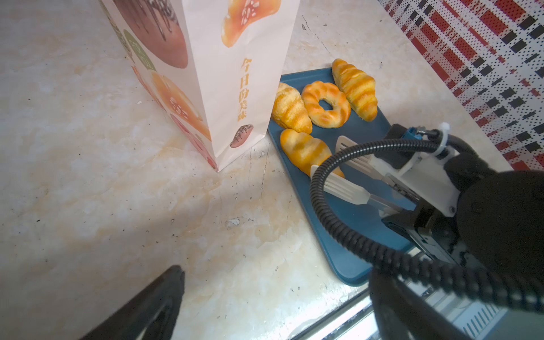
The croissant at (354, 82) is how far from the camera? roughly 0.396 m
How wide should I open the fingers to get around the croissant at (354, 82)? roughly 0.064 m
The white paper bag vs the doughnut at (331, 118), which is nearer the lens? the white paper bag
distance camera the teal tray roughly 0.285 m
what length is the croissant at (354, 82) roughly 0.144 m
